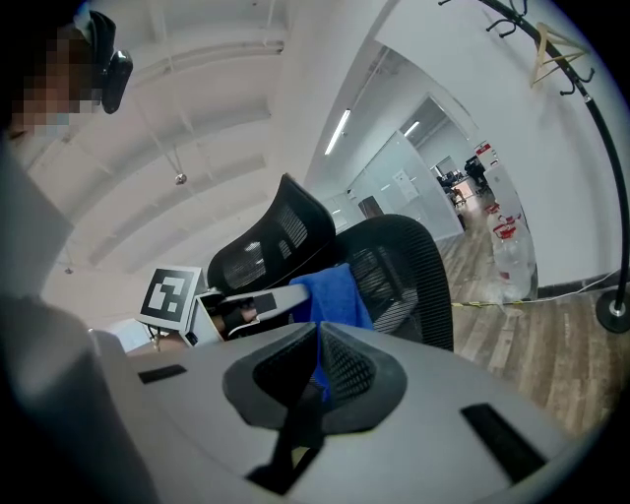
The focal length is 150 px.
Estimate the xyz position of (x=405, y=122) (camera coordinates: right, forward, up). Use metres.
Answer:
(1.564, 2.001, 2.355)

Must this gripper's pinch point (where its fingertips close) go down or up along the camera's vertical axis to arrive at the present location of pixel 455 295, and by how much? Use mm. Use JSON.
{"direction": "down", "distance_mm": 377}

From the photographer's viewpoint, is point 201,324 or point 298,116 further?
point 298,116

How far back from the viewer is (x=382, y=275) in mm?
192

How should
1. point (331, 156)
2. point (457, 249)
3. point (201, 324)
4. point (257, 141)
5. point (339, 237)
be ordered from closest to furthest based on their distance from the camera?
point (201, 324), point (339, 237), point (457, 249), point (257, 141), point (331, 156)

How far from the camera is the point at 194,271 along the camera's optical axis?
0.138 m

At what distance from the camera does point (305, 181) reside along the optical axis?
2326 mm

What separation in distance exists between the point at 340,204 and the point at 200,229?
14.239 feet

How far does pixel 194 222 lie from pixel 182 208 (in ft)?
2.479

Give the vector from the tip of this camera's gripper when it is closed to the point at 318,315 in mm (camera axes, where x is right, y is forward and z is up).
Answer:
(6, 61, -23)

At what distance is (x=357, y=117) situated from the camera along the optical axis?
89.34 inches

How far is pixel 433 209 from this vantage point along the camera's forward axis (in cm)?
249.4

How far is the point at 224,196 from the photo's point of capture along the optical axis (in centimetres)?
341.7

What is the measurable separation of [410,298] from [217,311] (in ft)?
0.760

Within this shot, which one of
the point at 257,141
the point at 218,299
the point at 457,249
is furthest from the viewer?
the point at 257,141

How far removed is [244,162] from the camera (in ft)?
9.423

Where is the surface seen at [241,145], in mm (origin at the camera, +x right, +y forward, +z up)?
(-1541, 2401, 2103)

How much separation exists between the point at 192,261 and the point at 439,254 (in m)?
6.462

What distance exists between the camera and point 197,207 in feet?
10.051

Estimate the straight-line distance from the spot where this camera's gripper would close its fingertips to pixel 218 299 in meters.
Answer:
0.110

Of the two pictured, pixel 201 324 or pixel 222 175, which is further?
pixel 222 175

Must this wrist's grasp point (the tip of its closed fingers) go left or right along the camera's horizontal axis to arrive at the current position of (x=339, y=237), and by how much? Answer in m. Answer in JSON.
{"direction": "right", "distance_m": 0.036}

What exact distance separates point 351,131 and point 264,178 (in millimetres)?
2526

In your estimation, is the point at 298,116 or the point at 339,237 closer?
the point at 339,237

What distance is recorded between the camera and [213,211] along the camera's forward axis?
3578 mm

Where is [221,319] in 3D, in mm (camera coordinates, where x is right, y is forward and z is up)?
(-108, 140, -76)

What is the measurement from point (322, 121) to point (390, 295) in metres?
1.819
